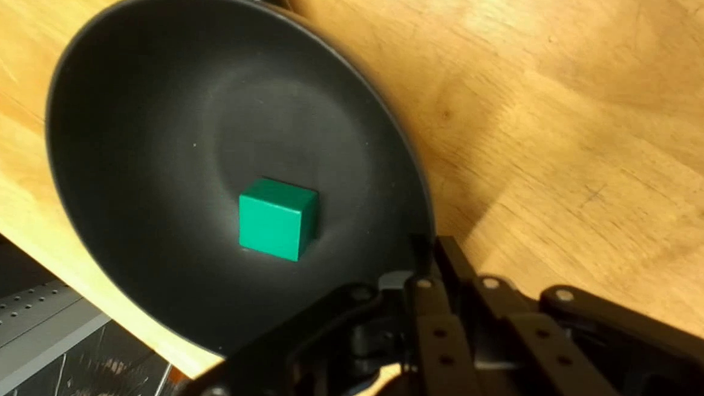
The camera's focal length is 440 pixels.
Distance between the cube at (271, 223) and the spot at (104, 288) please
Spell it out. Ten inches
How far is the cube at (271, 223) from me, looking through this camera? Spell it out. Nine inches
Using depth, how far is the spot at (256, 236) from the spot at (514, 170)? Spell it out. Six inches
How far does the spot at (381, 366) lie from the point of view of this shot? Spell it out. Five inches
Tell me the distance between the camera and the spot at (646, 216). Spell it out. Ten inches
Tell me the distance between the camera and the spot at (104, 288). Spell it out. Sixteen inches
